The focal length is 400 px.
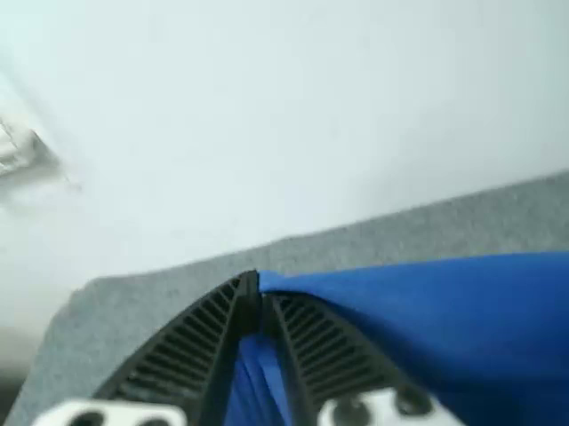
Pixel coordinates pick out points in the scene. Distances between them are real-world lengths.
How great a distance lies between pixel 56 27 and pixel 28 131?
0.470 feet

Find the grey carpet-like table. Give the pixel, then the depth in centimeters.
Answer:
[115, 297], 46.3 centimeters

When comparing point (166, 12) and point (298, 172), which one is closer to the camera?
point (166, 12)

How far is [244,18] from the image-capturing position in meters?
0.403

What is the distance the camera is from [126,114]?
47.0 centimetres

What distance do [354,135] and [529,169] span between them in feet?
0.689

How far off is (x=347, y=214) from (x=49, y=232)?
1.359 ft

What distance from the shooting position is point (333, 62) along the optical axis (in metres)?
0.447

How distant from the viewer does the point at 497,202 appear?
46.0cm

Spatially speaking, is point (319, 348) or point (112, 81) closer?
point (319, 348)

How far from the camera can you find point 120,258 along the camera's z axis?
1.864ft

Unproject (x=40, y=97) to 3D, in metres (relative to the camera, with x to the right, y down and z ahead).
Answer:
(-0.265, -0.126, 0.454)

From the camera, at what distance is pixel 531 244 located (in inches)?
16.58

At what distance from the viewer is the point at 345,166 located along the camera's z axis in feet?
1.734

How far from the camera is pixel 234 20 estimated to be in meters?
0.404

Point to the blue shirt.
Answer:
[427, 311]

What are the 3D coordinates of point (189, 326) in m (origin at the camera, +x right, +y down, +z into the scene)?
(-0.023, 0.030, 0.104)

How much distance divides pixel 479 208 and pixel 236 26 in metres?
0.329

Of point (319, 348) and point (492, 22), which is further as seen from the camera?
point (492, 22)
